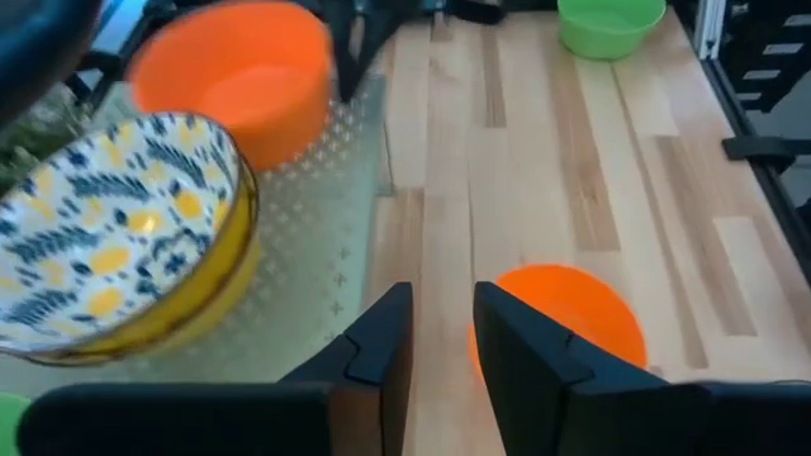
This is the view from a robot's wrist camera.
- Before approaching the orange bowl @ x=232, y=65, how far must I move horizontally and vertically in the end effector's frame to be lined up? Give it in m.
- 0.132m left / 0.068m up
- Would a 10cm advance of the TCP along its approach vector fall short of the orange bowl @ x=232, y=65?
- Yes
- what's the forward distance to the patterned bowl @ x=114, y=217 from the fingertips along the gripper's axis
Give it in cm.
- 10.7cm
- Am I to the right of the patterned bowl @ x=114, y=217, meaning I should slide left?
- Yes
